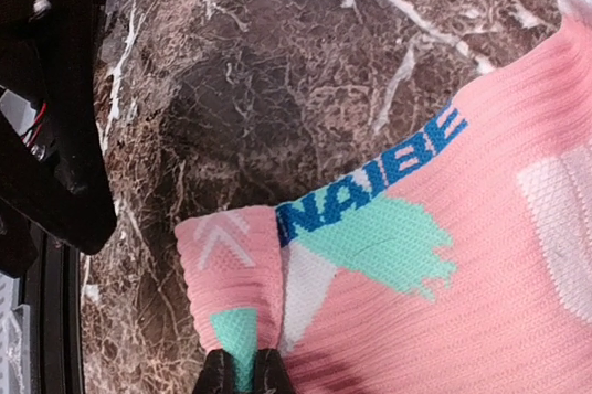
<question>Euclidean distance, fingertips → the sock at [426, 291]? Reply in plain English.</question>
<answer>Measured from the fingertips, the sock at [426, 291] is 2.0 in away.</answer>
